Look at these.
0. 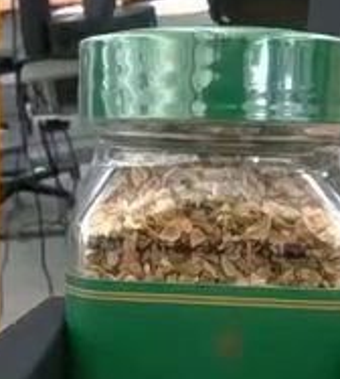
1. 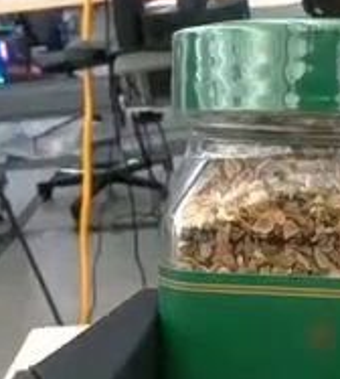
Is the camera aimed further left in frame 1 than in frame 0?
yes

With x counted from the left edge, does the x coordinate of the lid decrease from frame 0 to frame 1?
no

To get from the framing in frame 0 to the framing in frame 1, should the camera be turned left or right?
left

